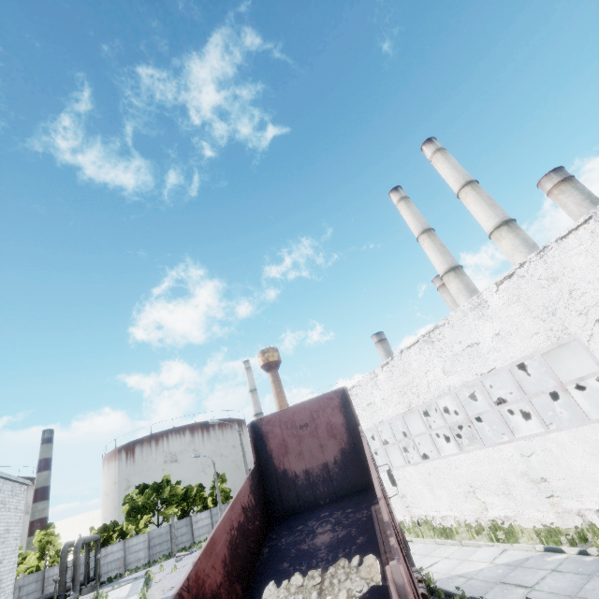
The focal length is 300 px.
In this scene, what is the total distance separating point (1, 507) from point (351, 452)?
107 feet

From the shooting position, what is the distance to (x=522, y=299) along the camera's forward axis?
1071 cm

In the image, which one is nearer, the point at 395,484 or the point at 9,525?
the point at 395,484

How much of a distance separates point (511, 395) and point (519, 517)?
20869mm

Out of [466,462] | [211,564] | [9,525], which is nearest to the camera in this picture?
[211,564]

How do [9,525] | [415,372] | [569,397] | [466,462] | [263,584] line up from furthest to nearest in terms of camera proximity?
[9,525], [415,372], [466,462], [569,397], [263,584]

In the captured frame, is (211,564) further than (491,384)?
No

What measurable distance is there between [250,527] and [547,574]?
803 cm

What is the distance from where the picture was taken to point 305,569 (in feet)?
18.3

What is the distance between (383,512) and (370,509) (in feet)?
10.2

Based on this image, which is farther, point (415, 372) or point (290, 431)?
point (415, 372)

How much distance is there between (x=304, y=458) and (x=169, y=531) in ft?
164

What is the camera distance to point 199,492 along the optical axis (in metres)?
54.3

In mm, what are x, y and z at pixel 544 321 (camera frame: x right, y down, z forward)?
(8306, 746, 10164)

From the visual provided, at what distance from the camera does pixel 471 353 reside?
1255cm

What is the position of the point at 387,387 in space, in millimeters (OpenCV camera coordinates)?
(5057, 5057, 17125)

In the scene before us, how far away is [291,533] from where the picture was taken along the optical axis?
686cm

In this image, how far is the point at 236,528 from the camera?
6.01 meters

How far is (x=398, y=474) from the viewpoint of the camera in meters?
16.8

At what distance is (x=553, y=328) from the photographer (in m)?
9.94

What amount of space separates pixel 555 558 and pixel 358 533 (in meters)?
7.04

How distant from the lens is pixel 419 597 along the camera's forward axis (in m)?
3.95

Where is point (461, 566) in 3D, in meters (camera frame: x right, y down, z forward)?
(5.35, 8.80, 9.87)
